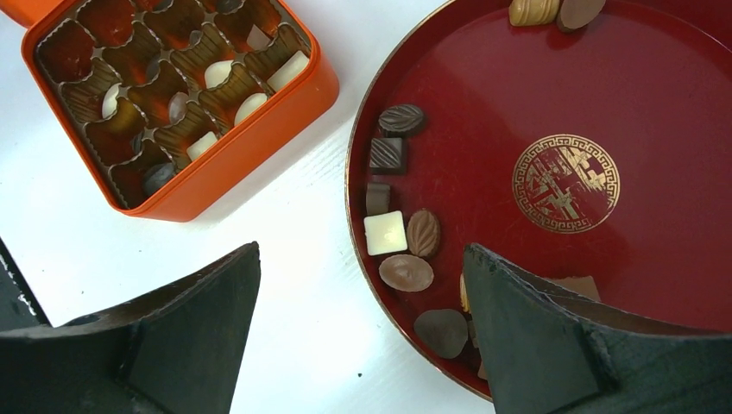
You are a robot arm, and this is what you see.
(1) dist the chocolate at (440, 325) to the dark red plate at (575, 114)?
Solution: 17.4 cm
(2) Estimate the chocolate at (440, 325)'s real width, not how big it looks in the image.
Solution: 3.2 cm
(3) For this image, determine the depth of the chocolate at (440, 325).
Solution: 24.3 cm
